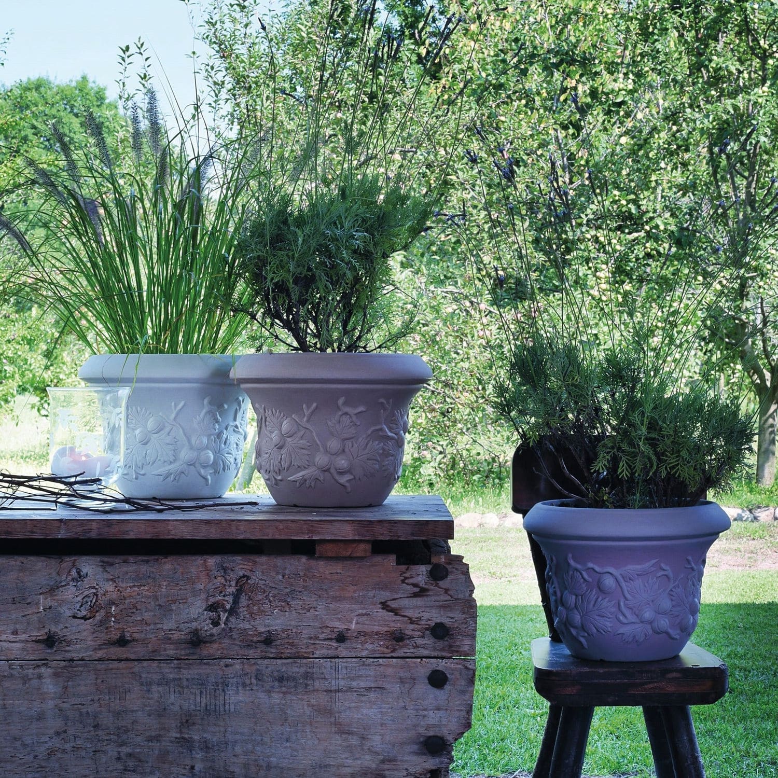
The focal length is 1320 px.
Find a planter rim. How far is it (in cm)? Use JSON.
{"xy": [625, 521], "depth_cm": 248.3}
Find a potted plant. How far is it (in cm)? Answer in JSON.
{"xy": [611, 413], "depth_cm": 260.5}
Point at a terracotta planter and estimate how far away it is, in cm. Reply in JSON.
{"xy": [331, 423], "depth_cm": 266.0}
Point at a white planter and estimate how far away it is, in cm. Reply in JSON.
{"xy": [625, 575], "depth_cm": 250.7}
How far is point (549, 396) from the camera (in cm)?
260.8
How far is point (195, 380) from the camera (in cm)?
278.7
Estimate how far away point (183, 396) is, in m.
2.797
